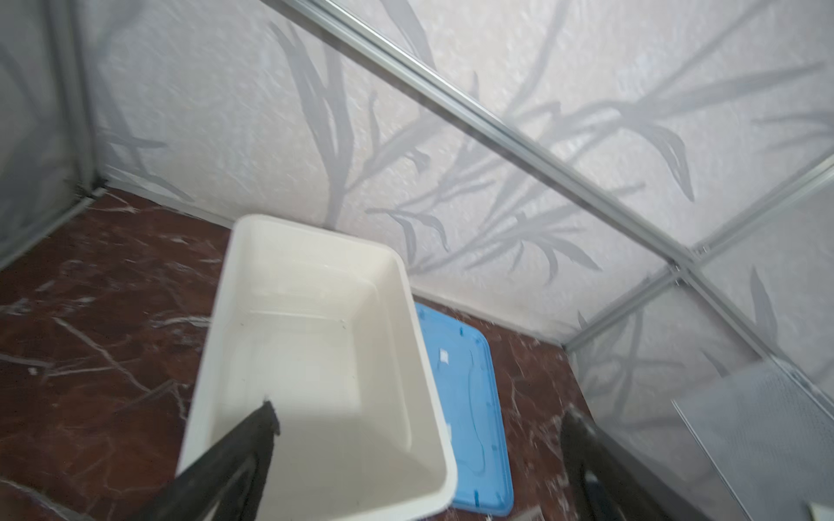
Where is the big white bin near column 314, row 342 left-right relative to the gripper fingers, and how far in m? Leave out the unit. Count left as positive.
0.163
